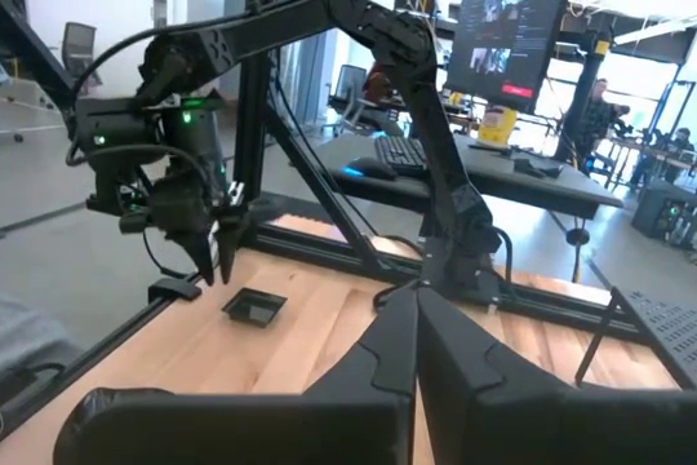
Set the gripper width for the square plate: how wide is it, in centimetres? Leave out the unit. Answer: 6.2
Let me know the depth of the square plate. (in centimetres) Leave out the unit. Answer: 52.2
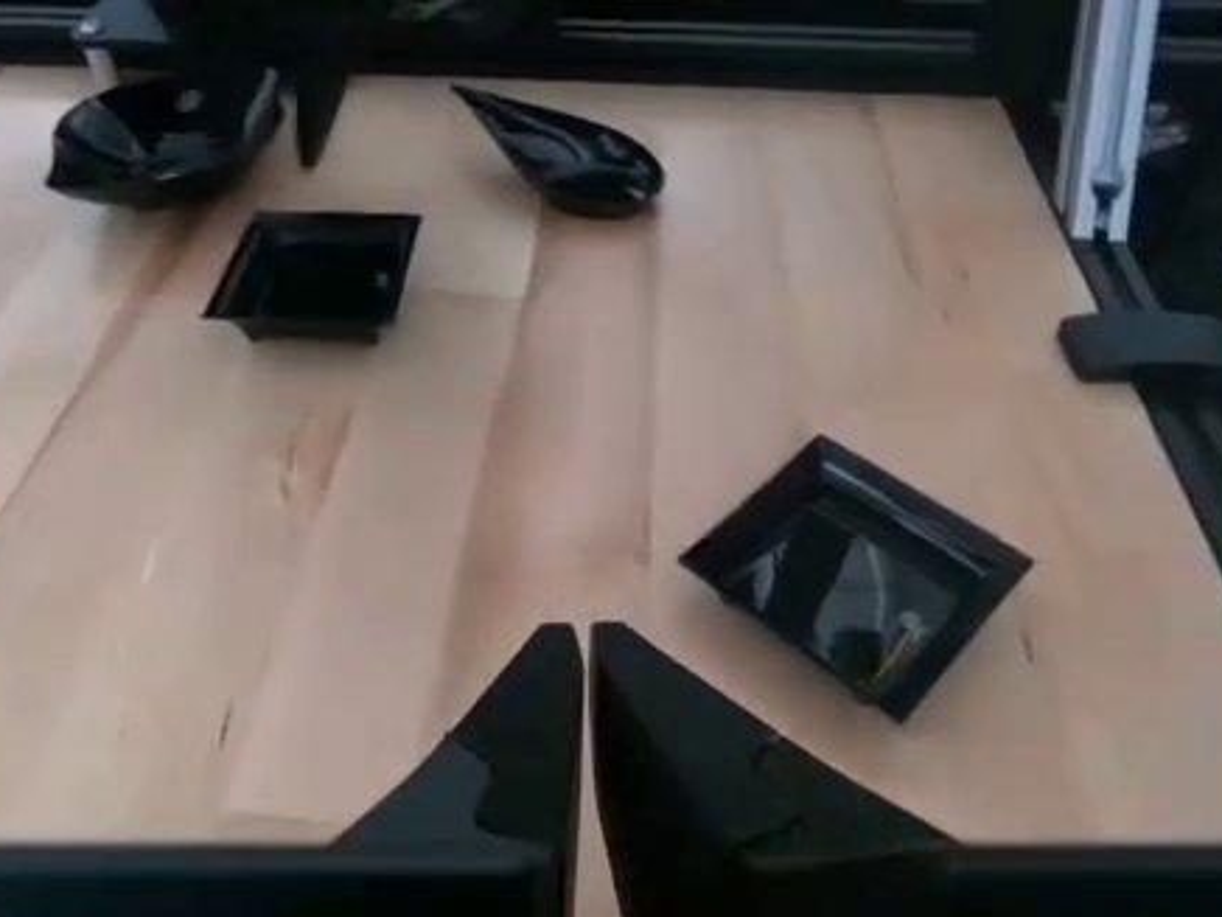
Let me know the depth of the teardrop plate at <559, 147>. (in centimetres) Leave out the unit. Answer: 35.5
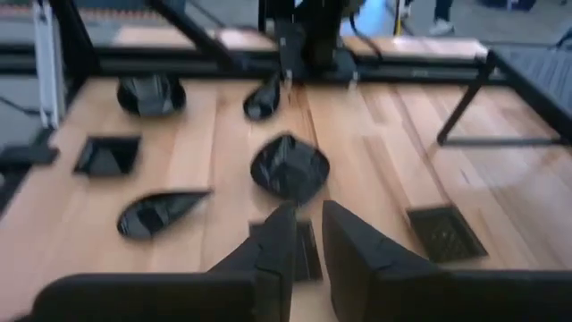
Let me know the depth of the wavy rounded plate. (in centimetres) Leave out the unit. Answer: 32.2
